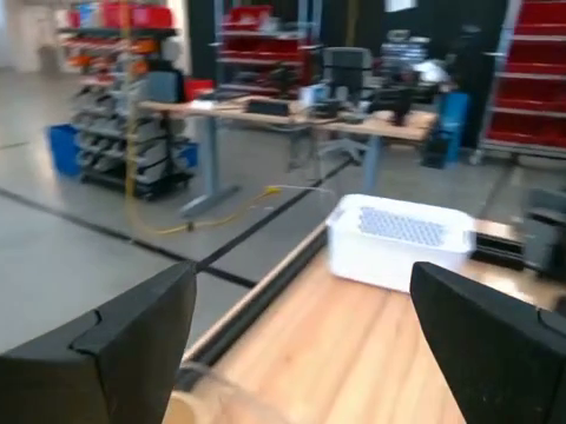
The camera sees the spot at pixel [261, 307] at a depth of 1.6 ft.
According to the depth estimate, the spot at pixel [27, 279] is 6.3 ft from the camera.
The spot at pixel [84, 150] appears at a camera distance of 10.1 ft.
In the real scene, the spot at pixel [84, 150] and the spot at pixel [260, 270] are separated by 6.4 ft, point to point.
